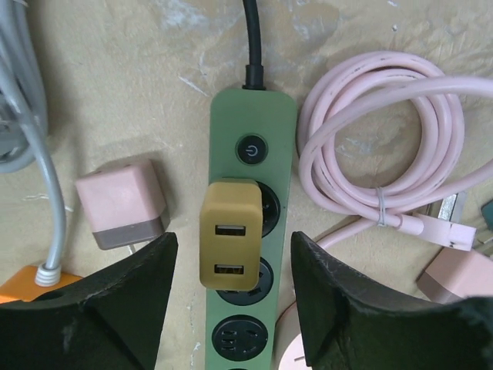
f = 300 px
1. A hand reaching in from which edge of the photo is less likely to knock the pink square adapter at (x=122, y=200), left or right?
right
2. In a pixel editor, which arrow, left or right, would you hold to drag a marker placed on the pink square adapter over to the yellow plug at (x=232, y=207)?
right
